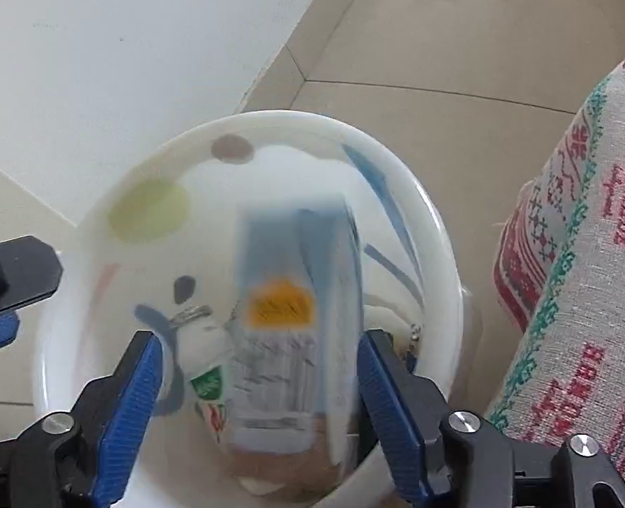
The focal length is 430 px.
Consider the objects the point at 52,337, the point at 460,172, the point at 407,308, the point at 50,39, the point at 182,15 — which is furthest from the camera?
the point at 460,172

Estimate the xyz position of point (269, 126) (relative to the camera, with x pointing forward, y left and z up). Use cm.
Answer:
(15.6, 1.6, 4.8)

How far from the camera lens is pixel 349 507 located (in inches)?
4.02

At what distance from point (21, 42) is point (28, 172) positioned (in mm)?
118

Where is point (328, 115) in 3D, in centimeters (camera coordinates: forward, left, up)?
(59.1, -2.5, 19.6)

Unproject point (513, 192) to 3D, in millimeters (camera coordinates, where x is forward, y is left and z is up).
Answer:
(458, -235, 67)

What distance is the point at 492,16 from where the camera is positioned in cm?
58.1

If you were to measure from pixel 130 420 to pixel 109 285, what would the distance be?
0.105 m

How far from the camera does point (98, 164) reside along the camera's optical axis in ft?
1.244

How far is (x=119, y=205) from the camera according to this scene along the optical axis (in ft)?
0.562

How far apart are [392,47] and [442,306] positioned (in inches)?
23.81

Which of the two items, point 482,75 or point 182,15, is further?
point 482,75

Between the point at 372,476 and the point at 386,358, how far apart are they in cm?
3.3

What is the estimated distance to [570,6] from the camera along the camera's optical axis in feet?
1.769

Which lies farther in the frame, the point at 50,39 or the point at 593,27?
the point at 593,27

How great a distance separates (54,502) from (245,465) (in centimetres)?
9.1

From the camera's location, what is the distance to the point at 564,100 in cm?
48.1

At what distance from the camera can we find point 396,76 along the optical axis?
58.5 centimetres

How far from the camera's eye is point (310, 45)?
62.7cm

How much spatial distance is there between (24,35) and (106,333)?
282 millimetres

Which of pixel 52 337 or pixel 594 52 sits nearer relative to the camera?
pixel 52 337

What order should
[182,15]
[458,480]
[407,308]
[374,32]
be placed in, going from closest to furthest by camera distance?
[458,480] → [407,308] → [182,15] → [374,32]

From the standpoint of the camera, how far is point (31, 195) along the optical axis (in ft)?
1.037
